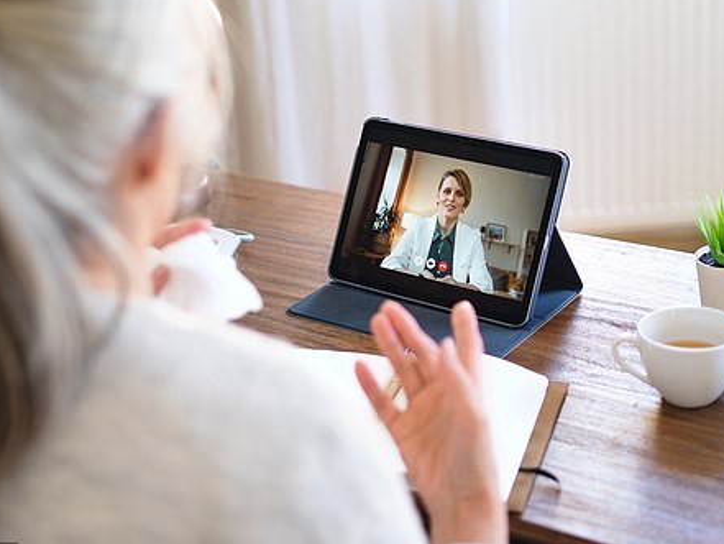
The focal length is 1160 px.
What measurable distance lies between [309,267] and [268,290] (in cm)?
8

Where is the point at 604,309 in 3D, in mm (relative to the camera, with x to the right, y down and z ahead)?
(286, 44, 1361)

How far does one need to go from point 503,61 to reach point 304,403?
216 cm

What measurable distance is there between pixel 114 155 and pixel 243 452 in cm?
19

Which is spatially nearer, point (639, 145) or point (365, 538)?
point (365, 538)

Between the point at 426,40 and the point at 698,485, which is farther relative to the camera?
the point at 426,40

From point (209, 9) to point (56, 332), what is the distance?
0.29m

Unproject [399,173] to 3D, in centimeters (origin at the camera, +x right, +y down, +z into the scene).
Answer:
(5, -12, 141)

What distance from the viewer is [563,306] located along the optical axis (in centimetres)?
137

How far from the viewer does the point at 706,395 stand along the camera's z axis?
3.74 ft

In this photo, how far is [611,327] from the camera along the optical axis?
1322mm

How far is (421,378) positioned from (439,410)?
0.17 feet

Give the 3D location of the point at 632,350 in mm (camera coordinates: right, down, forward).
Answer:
(292, 85, 1248)

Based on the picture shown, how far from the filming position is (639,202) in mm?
3010

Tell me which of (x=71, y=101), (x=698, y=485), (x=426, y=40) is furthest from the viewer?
(x=426, y=40)

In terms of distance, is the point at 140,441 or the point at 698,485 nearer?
the point at 140,441

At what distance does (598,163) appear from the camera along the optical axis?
2.95 metres

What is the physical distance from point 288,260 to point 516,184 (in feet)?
1.17

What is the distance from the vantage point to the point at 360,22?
277 centimetres

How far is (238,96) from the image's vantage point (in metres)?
2.89

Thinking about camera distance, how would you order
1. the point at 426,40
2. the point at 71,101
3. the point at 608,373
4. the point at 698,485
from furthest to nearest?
the point at 426,40 > the point at 608,373 > the point at 698,485 > the point at 71,101

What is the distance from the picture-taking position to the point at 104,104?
659mm

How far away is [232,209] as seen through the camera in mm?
1706
